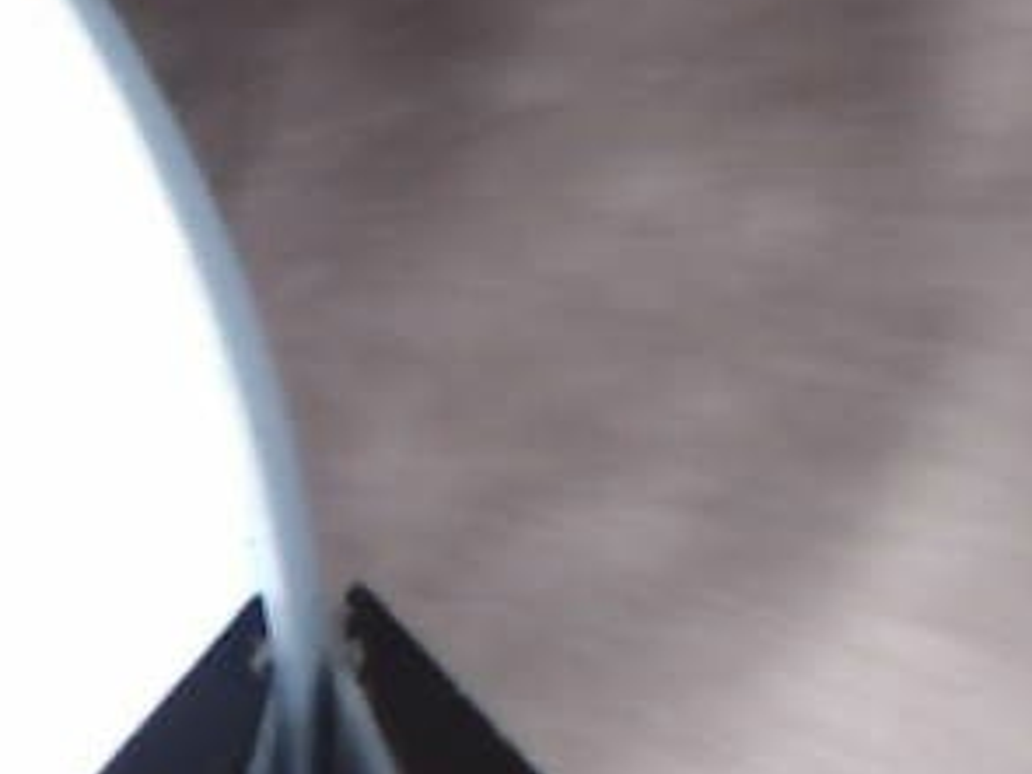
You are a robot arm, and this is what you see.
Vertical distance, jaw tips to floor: 11 cm
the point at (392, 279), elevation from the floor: 0 cm
